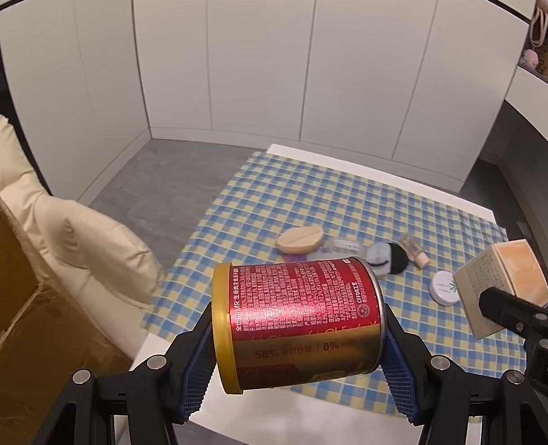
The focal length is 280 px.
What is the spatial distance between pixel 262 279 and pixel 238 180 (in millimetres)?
437

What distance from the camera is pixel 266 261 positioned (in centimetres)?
39.3

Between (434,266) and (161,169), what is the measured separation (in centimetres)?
128.9

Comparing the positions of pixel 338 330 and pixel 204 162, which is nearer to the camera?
pixel 338 330

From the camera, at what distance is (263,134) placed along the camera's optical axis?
1356 mm

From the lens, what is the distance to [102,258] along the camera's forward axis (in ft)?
1.125

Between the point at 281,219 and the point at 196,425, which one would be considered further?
the point at 196,425

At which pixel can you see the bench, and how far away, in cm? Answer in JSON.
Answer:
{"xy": [253, 437], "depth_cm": 23.1}

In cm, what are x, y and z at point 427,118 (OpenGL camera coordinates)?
(69.0, 48.8, -105.5)

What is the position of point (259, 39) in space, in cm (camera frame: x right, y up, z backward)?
(-7.9, 79.3, -99.9)

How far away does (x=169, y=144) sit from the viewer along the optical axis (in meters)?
1.464

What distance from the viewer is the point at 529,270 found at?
116 mm

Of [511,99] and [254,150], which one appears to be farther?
[254,150]

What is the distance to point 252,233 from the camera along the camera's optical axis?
0.429m

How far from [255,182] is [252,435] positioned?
1.359 ft

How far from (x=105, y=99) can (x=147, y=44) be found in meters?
0.354

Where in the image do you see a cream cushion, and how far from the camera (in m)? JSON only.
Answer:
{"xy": [73, 226], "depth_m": 0.342}

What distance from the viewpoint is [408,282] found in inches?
14.63

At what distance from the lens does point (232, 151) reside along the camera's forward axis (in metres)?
1.407
